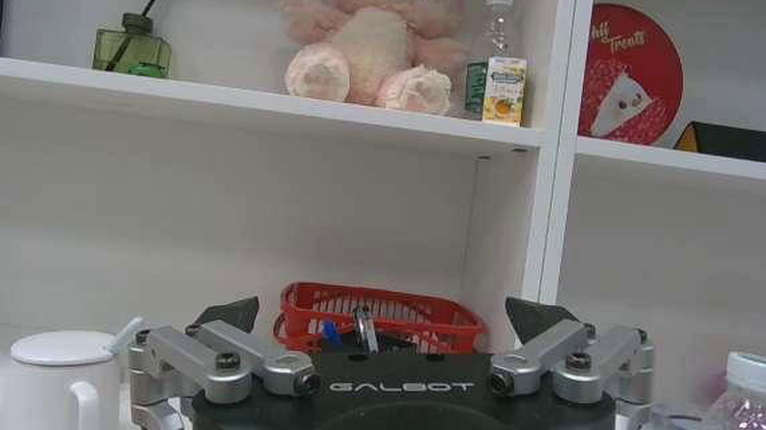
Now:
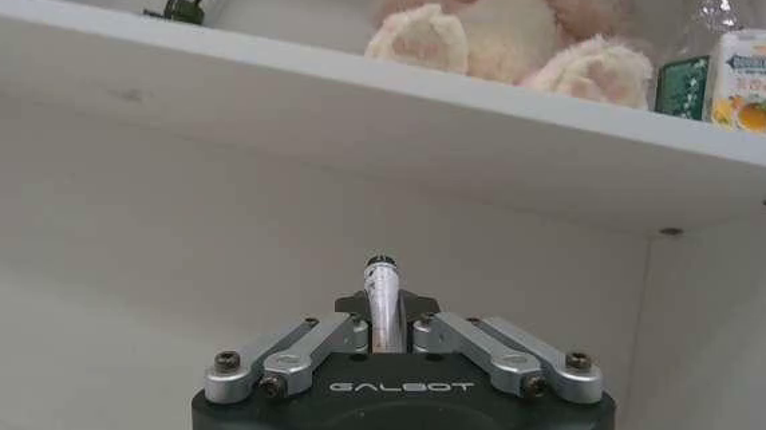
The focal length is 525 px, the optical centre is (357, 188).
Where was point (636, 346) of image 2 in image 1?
[469, 227]
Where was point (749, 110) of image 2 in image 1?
[500, 104]
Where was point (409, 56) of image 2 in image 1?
[314, 84]
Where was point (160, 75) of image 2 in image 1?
[155, 101]
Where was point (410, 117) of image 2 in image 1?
[318, 121]
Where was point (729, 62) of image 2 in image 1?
[491, 76]
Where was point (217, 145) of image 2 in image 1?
[180, 122]
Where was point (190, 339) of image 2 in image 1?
[185, 259]
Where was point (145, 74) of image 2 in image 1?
[143, 100]
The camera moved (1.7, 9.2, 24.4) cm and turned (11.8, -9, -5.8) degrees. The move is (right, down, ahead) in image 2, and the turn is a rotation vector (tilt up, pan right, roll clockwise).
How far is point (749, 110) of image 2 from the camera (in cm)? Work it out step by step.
Match in image 1: (500, 104)
Lens distortion: small
Corrected for the turn = (500, 104) rotated by (-11.8, 9, 5.8) degrees = (594, 231)
Disparity in x = 594 − 749 = -155 px
Pixels from centre = 594 − 357 = 237 px
Depth = (focal length × move right − pixels from centre × move ahead) ÷ disparity = (525 × 1.7 − 237 × 24.4) ÷ (-155) = (892.5 − 5782.8) ÷ (-155) = -4890.3 ÷ (-155) = 31.6 cm
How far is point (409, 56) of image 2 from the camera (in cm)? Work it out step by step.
Match in image 1: (314, 84)
Lens distortion: small
Corrected for the turn = (314, 84) rotated by (-11.8, 9, 5.8) degrees = (402, 194)
Disparity in y = 194 − 56 = 138 px
Pixels from centre = 194 − 188 = 6 px
Depth = (focal length × move down − pixels from centre × move ahead) ÷ disparity = (525 × 9.2 − 6 × 24.4) ÷ 138 = (4830 − 146.4) ÷ 138 = 4683.6 ÷ 138 = 33.9 cm
